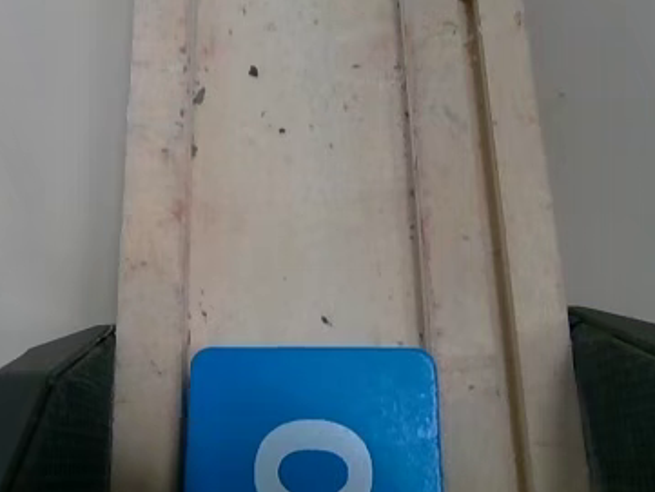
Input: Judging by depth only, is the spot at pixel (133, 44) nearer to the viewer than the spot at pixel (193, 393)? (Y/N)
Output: N.
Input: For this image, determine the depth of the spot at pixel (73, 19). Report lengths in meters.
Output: About 0.120 meters from the camera.
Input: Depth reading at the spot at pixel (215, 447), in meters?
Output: Depth: 0.086 meters.
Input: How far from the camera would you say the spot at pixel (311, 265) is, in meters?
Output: About 0.103 meters.
